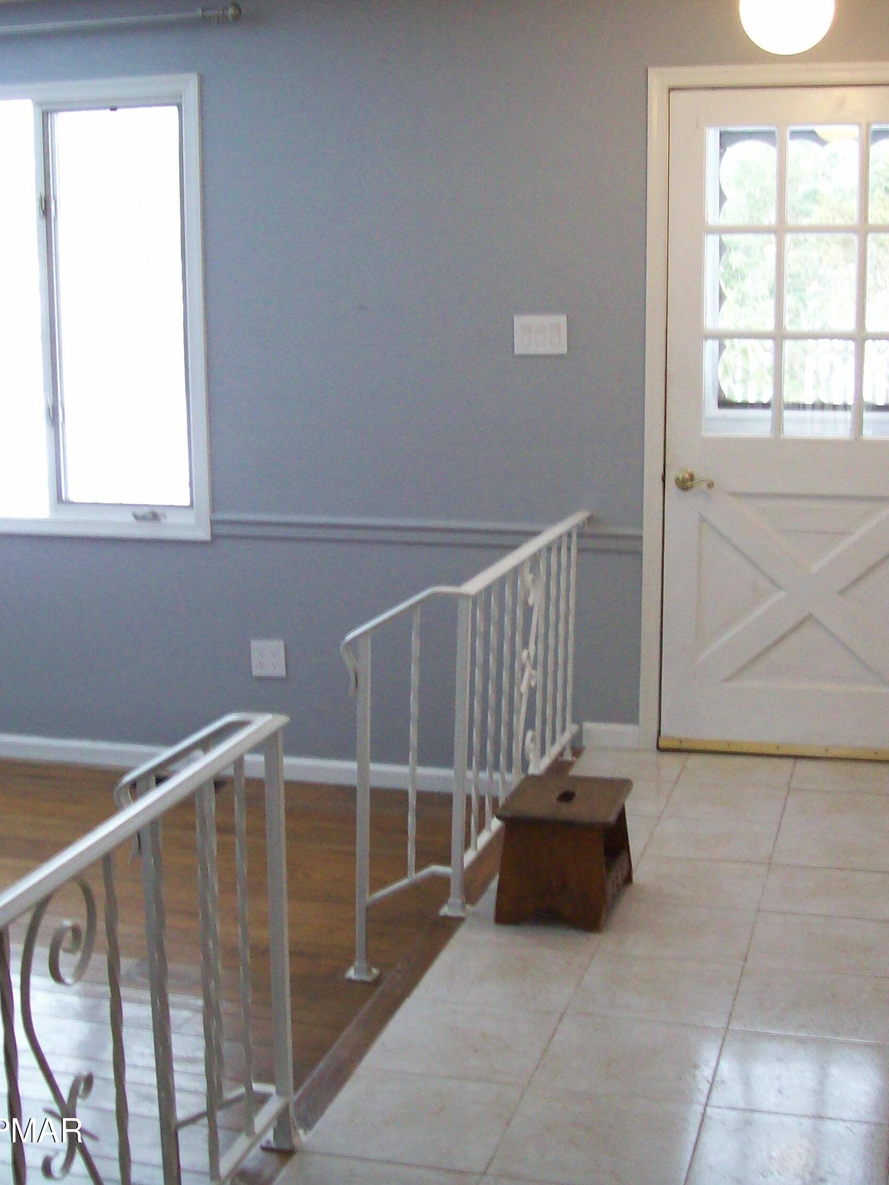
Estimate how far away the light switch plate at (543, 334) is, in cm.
510.6
